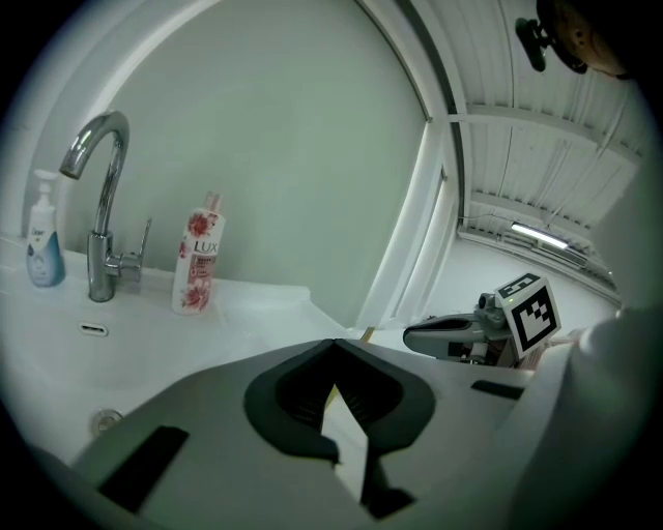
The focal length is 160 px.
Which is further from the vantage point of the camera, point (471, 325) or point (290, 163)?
point (290, 163)

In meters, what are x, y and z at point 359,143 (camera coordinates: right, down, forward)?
(0.132, -0.559, 0.605)

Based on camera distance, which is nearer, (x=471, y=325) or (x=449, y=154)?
(x=471, y=325)

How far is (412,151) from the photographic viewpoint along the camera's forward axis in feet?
3.140

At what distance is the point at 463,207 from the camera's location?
2.171m

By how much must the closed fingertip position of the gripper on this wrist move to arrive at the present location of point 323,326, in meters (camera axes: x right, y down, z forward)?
(-0.028, 0.113, 0.297)

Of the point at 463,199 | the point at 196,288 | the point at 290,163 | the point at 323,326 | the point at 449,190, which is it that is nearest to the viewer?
the point at 196,288

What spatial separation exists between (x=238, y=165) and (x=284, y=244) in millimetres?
288

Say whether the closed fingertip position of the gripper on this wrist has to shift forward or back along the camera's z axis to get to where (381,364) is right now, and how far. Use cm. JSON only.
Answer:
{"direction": "back", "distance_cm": 3.9}

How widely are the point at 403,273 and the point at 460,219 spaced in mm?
2719

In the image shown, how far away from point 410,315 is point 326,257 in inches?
62.53

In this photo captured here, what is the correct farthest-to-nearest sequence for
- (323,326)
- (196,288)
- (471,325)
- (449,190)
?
(449,190) > (323,326) > (196,288) > (471,325)

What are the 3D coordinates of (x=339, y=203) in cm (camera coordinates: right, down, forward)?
(3.5, -26.6, 64.5)

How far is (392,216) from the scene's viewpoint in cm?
100.1

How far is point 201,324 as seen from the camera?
22.0cm

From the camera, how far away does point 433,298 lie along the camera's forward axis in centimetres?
291.7

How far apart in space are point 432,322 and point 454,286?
137.70 inches

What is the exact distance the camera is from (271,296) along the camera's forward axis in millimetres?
408

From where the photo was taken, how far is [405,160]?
91.9cm

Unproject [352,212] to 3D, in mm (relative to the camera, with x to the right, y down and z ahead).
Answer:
(103, -251, 722)

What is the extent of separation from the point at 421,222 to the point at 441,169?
1.243 m

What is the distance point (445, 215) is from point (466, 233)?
1.633m

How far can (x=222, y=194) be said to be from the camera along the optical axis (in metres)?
0.348

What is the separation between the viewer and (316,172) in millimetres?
521

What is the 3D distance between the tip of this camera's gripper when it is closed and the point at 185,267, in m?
0.252

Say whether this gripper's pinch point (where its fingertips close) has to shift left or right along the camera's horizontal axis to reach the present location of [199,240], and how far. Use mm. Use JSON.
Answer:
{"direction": "left", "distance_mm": 209}
